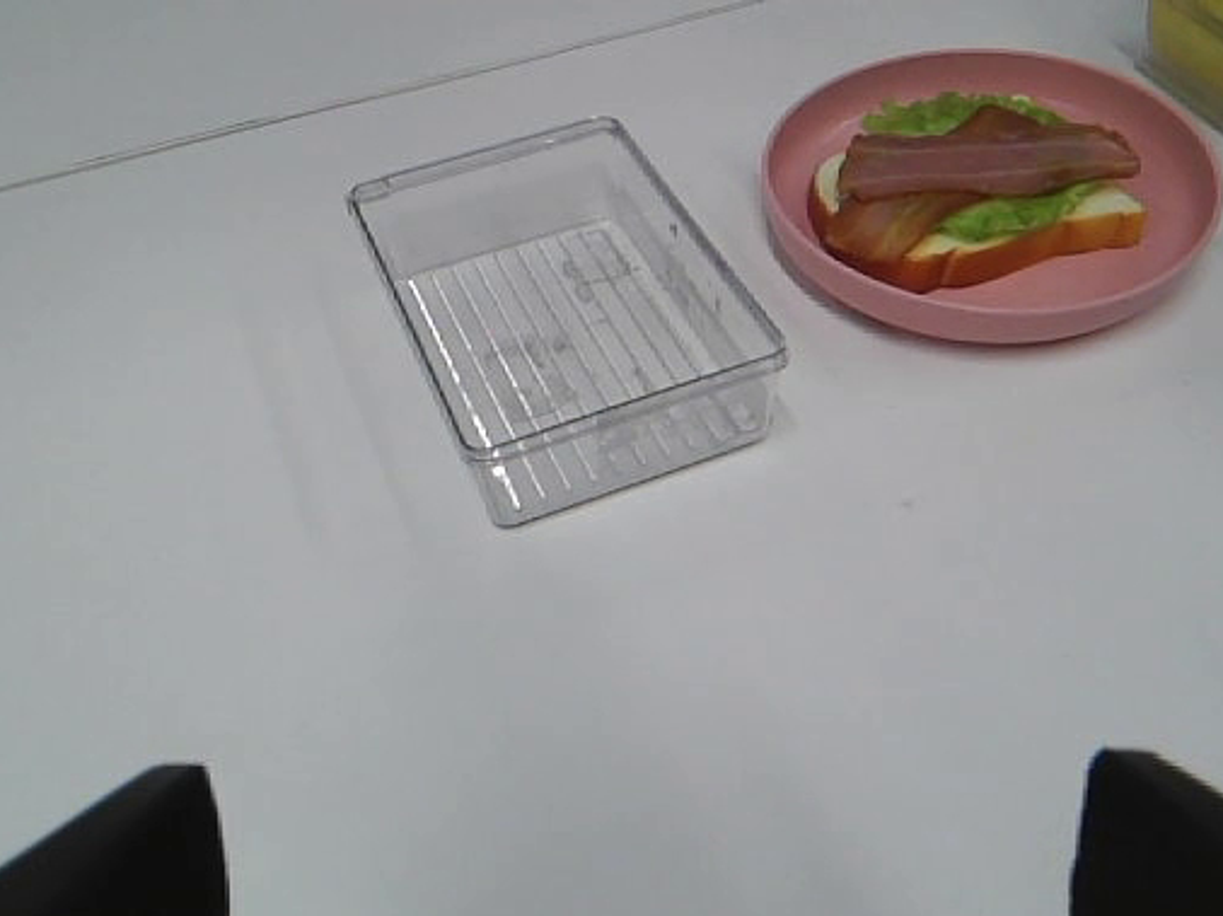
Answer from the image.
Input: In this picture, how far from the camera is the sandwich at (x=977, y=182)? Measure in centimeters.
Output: I'd say 54.7 centimeters.
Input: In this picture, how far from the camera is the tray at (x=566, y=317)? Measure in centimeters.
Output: I'd say 55.3 centimeters.
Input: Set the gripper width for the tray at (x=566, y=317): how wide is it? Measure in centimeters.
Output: Something like 13.6 centimeters.
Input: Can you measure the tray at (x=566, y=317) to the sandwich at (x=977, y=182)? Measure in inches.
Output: 7.8 inches or so.
